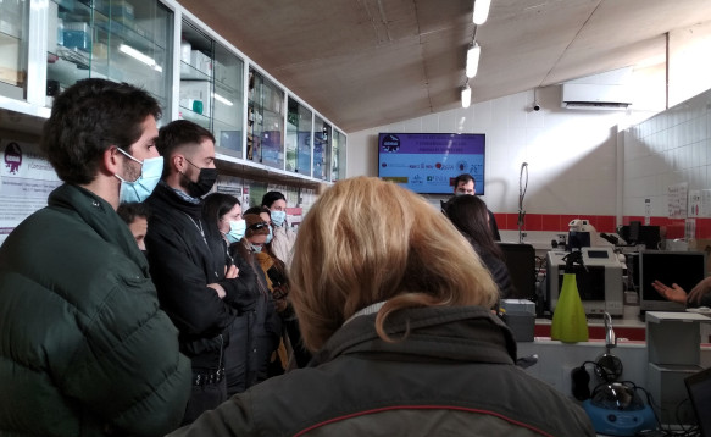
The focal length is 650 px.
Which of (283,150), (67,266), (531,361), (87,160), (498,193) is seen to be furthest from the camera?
(498,193)

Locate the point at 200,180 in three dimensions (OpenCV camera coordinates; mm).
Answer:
(-589, -145, 2513)

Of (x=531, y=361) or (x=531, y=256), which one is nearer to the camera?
(x=531, y=361)

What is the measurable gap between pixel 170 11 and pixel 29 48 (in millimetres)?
1164

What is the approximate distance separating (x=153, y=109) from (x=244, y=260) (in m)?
1.56

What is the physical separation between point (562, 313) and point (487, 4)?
8.55 feet

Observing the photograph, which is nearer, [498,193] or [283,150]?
[283,150]

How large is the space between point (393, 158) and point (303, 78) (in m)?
3.67

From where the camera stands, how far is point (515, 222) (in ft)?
28.2

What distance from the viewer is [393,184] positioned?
1048mm

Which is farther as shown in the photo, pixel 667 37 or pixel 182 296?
pixel 667 37

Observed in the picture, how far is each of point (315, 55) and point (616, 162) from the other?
5327 millimetres

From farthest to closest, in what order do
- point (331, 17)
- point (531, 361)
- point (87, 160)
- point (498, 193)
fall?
point (498, 193), point (331, 17), point (531, 361), point (87, 160)

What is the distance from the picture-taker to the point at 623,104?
8453 millimetres

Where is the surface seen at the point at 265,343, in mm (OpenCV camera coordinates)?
(-476, 661, 3444)

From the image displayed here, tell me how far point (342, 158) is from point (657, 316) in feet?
19.8

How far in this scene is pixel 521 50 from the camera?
21.5 feet

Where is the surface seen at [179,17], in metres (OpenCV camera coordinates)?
(-0.79, -0.91, 3.01)

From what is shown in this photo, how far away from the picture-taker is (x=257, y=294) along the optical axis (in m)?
2.70

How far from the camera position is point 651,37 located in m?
7.26

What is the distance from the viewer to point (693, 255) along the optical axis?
3.79 metres

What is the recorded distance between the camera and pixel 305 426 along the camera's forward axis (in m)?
0.75

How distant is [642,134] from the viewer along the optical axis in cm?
771
